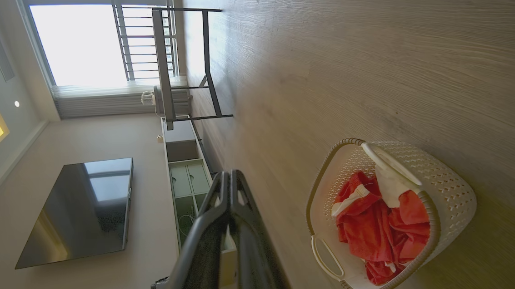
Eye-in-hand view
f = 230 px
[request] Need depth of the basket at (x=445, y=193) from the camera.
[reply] 31.9 cm.
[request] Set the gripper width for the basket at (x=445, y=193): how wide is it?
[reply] 23.2 cm.
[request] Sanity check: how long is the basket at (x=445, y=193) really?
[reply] 32.6 cm.
